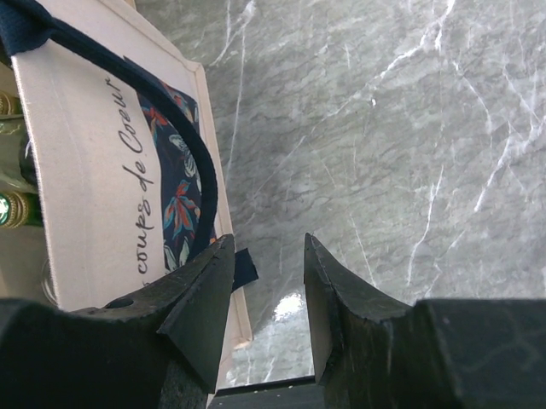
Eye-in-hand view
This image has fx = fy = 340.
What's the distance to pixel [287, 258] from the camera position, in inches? about 15.1 inches
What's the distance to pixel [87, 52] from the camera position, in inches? about 7.1 inches
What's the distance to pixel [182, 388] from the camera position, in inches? about 3.0 inches
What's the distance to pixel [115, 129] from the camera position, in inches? about 7.8 inches
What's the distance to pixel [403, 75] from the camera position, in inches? about 14.2 inches
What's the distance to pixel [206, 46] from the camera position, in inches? about 16.0 inches
